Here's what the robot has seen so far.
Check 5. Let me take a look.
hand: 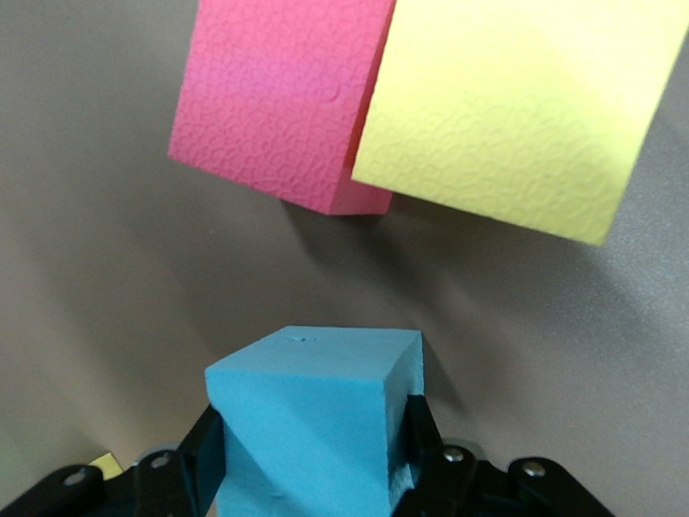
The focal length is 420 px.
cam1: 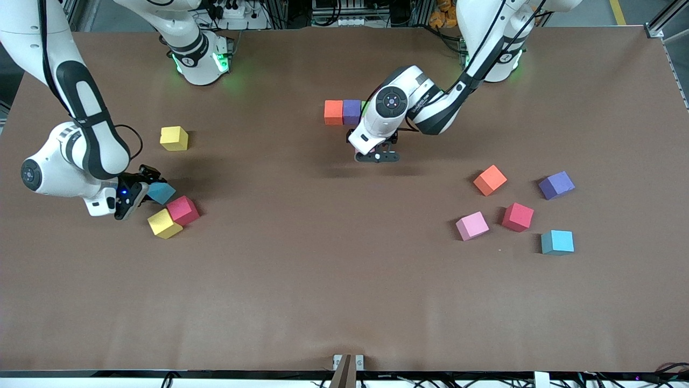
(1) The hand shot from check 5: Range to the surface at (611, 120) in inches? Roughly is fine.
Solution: 3 inches
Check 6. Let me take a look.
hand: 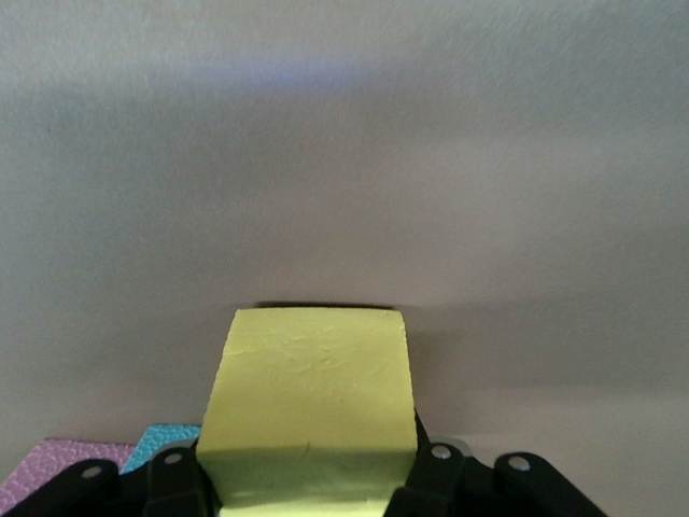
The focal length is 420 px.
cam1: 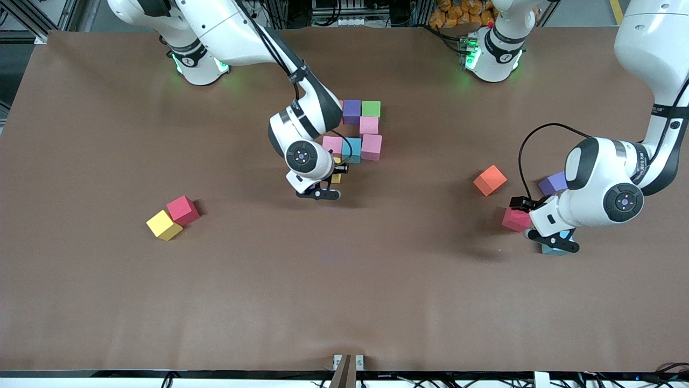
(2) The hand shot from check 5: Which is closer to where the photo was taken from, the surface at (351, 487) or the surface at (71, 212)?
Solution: The surface at (351, 487)
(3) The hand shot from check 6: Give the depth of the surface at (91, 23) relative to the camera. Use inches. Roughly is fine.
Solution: 5 inches
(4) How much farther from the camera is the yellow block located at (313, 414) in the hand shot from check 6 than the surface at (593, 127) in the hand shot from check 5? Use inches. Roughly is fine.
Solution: 1 inch
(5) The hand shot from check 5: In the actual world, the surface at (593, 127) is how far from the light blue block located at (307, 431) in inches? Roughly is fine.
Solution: 4 inches
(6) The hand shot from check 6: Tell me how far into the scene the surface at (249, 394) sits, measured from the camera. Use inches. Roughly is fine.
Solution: 5 inches
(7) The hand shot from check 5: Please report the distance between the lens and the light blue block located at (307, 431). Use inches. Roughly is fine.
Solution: 5 inches
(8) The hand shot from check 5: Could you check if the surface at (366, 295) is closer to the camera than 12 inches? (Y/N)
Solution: Y
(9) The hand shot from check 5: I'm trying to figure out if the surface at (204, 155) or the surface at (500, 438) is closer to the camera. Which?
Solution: The surface at (204, 155)
